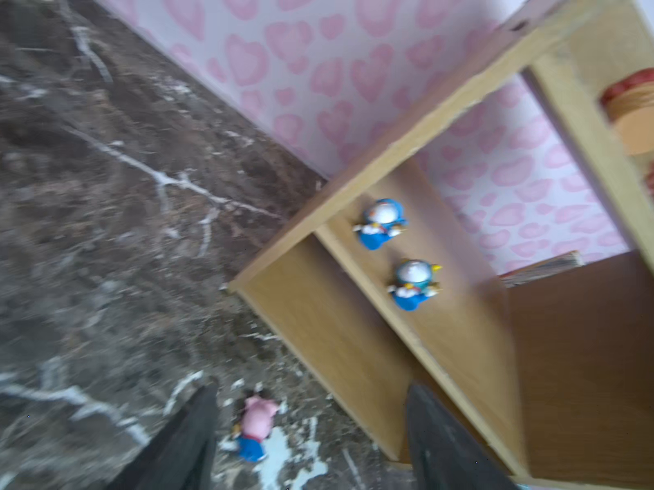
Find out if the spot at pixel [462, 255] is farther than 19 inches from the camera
no
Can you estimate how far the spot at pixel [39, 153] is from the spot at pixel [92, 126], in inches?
2.5 inches
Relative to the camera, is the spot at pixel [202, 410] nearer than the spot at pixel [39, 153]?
yes
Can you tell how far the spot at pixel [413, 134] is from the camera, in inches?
5.9 inches
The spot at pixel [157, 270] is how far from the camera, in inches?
11.1 inches
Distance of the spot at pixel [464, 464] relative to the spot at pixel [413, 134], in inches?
5.3 inches
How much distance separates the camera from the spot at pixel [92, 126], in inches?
11.6 inches
